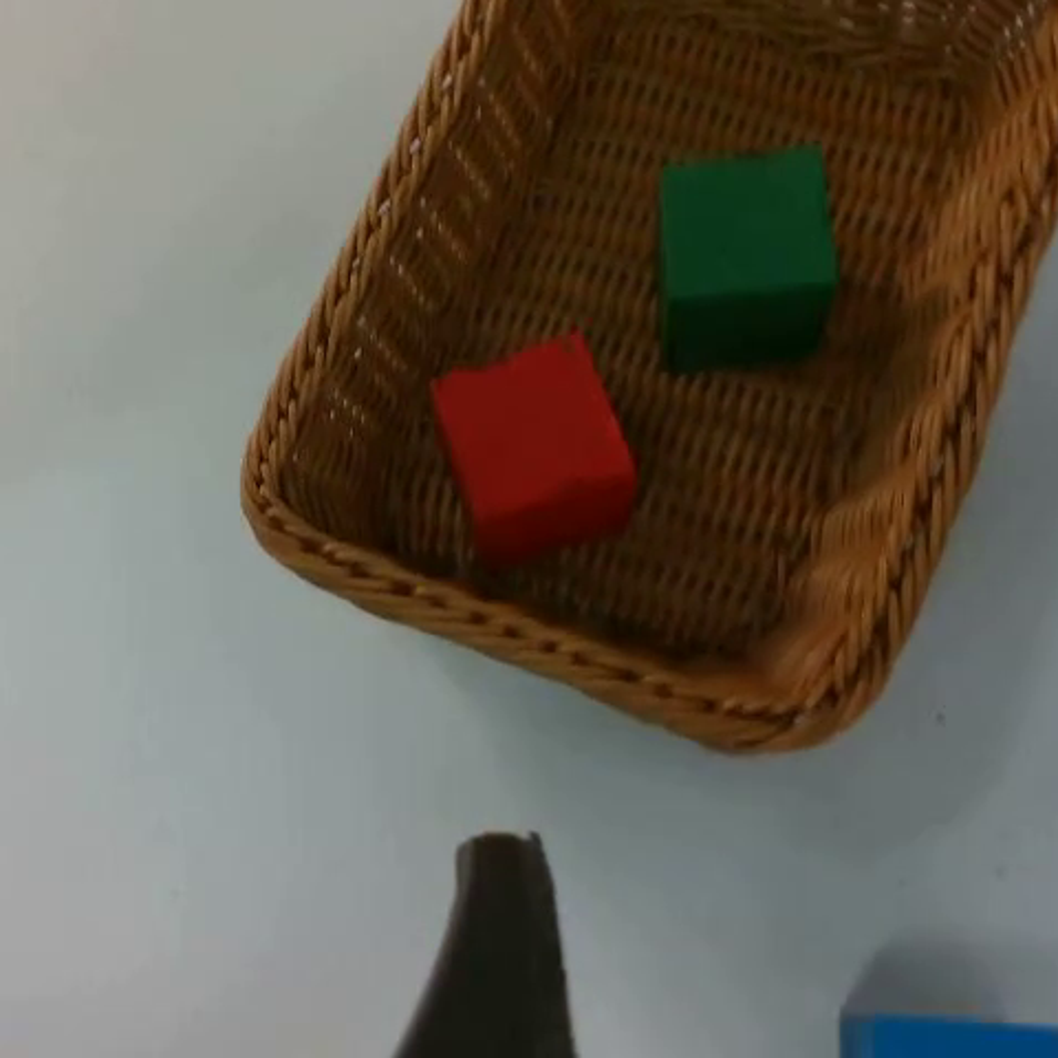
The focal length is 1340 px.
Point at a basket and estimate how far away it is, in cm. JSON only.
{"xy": [336, 353], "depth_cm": 41.7}
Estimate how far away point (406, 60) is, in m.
0.518
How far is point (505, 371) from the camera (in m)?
0.404
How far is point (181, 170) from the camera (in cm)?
51.8
